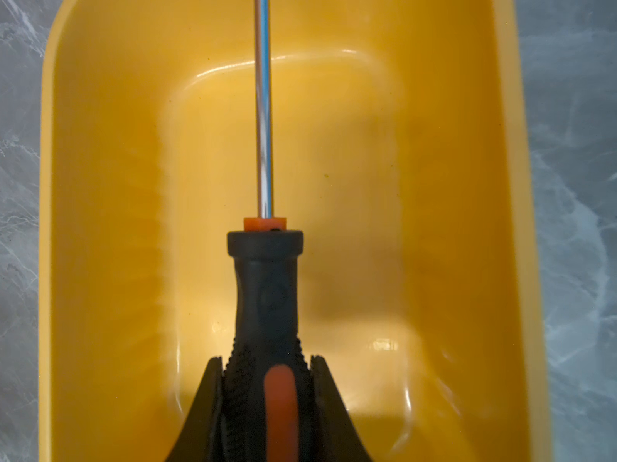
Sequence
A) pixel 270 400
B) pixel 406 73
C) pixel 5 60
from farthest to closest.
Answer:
1. pixel 5 60
2. pixel 406 73
3. pixel 270 400

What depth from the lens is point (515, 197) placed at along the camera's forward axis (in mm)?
83

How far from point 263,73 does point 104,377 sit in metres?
0.142

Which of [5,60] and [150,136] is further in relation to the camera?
[5,60]

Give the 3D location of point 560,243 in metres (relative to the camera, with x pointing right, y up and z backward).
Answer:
(0.120, -0.006, -0.141)

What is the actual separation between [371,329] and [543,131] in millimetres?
126

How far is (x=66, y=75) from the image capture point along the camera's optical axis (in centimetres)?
9.6

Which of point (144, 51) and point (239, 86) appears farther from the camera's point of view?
point (239, 86)

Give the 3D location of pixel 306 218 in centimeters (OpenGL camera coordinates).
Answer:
(-0.2, 0.7, -14.8)

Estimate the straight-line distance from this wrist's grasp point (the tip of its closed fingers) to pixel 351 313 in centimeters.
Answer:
6.3

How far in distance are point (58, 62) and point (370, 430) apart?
219mm

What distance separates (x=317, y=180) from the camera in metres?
0.147

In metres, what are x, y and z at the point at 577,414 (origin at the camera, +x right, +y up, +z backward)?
(0.125, -0.081, -0.141)

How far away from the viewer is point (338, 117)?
146 mm

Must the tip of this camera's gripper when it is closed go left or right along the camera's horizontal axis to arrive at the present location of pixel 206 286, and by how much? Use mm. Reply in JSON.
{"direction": "left", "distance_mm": 48}

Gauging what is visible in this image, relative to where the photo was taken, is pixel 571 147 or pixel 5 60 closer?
pixel 571 147

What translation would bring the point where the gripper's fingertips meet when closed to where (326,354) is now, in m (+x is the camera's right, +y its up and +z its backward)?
(0.022, -0.016, -0.054)

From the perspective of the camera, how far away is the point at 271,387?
2.76 inches

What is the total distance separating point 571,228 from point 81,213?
0.229 meters

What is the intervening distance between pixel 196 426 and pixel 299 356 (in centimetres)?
3.1

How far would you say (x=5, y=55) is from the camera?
0.546 feet

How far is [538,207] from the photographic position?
0.465 ft

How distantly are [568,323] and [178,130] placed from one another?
0.224 meters

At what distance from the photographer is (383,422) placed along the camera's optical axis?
0.146m

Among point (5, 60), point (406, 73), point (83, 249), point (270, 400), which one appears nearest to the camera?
point (270, 400)

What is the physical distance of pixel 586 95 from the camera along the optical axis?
0.460 feet

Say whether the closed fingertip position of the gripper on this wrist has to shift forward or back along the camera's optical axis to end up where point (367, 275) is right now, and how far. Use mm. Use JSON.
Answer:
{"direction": "forward", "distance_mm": 52}
